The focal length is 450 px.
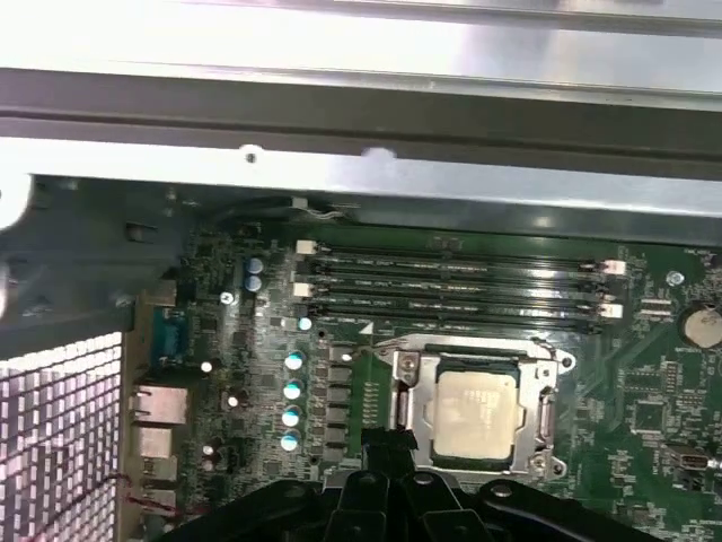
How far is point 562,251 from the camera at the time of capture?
228 millimetres

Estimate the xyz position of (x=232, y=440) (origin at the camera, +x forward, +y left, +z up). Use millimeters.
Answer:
(235, 68, -87)

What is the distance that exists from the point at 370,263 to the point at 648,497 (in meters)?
0.191

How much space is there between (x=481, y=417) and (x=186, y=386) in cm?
14.4

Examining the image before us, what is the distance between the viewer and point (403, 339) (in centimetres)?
23.1

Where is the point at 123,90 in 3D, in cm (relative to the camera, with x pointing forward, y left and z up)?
(8.0, 4.3, 3.4)

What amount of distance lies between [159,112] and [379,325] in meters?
0.168

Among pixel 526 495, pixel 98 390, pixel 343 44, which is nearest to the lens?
pixel 526 495

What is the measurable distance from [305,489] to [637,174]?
9.9 centimetres

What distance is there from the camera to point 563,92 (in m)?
0.254

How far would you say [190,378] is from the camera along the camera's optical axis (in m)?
0.219

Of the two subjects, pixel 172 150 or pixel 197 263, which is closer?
pixel 172 150

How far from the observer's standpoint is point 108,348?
0.617 ft

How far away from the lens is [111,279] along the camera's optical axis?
0.147 meters

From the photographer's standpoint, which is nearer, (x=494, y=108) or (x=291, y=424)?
(x=494, y=108)

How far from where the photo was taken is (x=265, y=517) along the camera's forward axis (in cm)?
9.7

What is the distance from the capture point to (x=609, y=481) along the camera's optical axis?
0.761 feet

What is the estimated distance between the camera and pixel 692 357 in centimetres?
23.0

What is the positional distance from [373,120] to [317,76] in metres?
0.191

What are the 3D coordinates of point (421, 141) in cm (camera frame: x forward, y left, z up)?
(8.0, -1.1, 2.4)

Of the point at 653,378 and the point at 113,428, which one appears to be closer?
the point at 113,428

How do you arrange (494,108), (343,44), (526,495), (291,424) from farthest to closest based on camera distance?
(343,44), (291,424), (526,495), (494,108)
